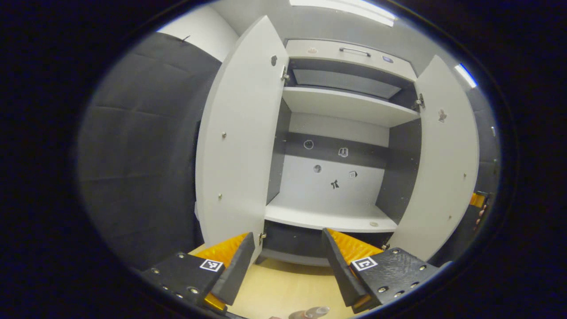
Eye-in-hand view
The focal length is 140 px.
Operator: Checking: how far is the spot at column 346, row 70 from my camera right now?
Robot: 14.2 in
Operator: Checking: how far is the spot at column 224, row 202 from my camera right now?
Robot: 8.5 in
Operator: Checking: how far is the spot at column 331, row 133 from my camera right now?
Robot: 24.6 in
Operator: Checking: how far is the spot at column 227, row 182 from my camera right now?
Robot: 8.8 in
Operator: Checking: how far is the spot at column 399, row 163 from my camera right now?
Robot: 17.6 in
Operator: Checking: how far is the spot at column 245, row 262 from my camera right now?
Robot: 3.9 in
